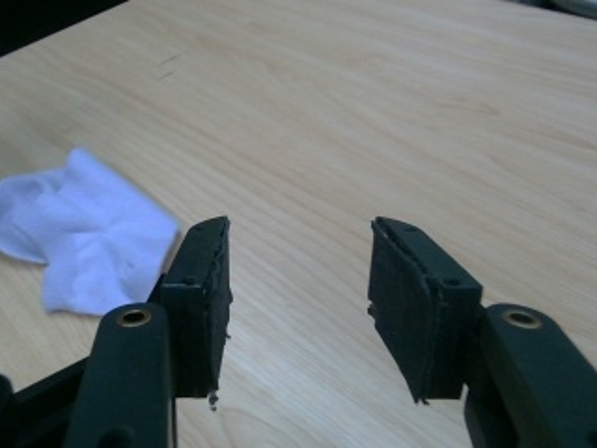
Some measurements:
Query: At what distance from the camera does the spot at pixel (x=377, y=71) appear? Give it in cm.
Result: 34.8 centimetres.
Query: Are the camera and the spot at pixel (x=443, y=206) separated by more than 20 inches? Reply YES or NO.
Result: NO.
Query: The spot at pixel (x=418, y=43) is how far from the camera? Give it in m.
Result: Close to 0.378 metres.
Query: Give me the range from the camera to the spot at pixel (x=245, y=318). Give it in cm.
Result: The camera is 20.2 centimetres from the spot at pixel (x=245, y=318).
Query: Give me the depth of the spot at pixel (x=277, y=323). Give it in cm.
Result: I'd say 20.1 centimetres.
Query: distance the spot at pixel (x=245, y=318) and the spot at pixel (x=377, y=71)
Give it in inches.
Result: The distance is about 9.7 inches.
